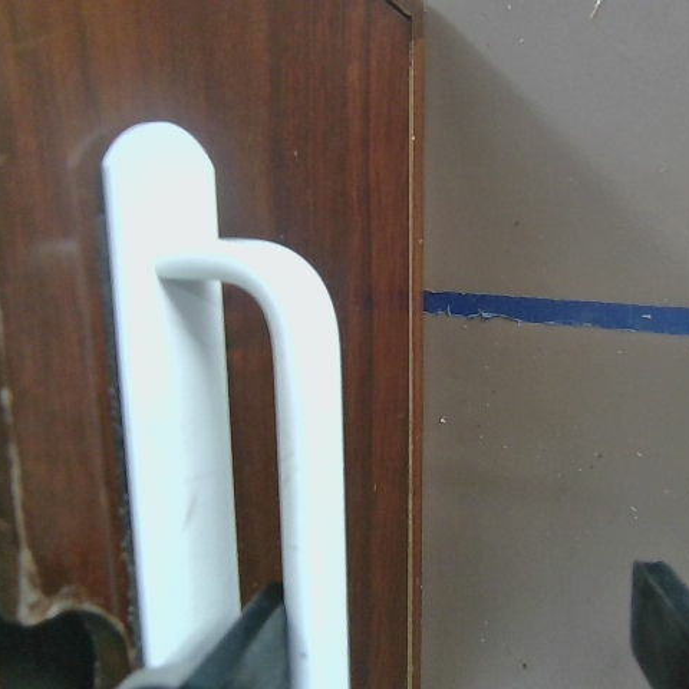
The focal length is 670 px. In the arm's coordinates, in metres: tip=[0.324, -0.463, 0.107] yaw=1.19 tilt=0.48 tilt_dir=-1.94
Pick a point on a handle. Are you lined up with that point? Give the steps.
Handle: at (171, 264)
Spot straight below the gripper: (578, 463)
Gap right in the picture ≈ -0.040 m
Gap up in the picture ≈ 0.078 m
Picture right, in the arm's axes = (cos(yaw), sin(yaw)) = (cos(1.19), sin(1.19)) = (0.372, 0.928)
Picture up, in the arm's axes = (-sin(yaw), cos(yaw)) = (-0.928, 0.372)
Move = gap right · picture right + gap up · picture up = -0.040 · (0.372, 0.928) + 0.078 · (-0.928, 0.372) = (-0.087, -0.008) m
Goal = tip + move = (0.324, -0.463) + (-0.087, -0.008) = (0.237, -0.471) m
Distance to move = √((-0.087)² + (-0.008)²) = 0.087 m
Lined up (within 0.02 m)? 0.087 ≥ 0.02, so no
